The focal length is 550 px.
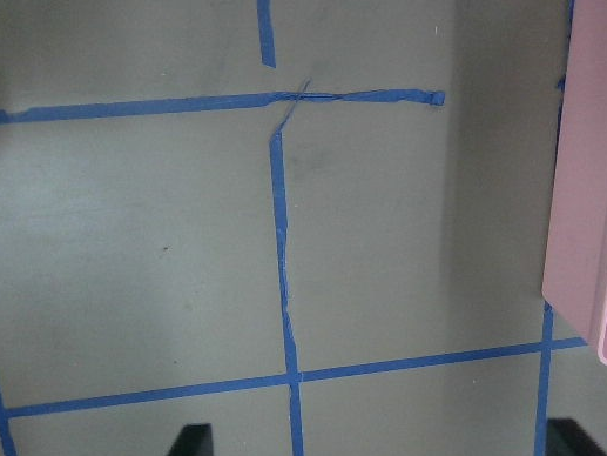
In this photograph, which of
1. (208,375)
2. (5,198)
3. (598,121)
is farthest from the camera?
(208,375)

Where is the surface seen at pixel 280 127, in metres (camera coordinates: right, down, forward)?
(-0.018, -0.076, 0.418)

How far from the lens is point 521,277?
18.59 inches

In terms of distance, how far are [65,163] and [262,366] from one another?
0.735ft

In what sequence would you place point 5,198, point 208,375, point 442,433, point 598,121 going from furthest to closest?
point 442,433 > point 208,375 > point 5,198 > point 598,121

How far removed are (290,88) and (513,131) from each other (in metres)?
0.18

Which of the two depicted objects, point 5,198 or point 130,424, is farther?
point 130,424

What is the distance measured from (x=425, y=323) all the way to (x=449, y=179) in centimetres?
12.9

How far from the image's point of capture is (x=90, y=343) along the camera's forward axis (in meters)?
0.45

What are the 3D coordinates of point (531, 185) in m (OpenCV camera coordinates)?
(0.192, -0.036, 0.450)

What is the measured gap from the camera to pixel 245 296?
451mm

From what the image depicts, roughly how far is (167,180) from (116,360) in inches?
6.17

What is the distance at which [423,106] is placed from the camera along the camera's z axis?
42.4 centimetres

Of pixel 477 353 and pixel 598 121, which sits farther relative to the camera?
pixel 477 353

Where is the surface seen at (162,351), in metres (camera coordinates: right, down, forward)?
(-0.116, 0.103, 0.457)

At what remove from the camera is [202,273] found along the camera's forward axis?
0.44 metres

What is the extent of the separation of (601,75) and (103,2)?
0.35 meters

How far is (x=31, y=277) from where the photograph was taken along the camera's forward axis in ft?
1.41

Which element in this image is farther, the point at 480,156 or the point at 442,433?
the point at 442,433

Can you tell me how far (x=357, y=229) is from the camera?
445 mm

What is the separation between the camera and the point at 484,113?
0.43 m

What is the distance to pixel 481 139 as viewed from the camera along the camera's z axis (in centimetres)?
43.5

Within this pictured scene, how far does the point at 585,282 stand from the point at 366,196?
0.18 meters
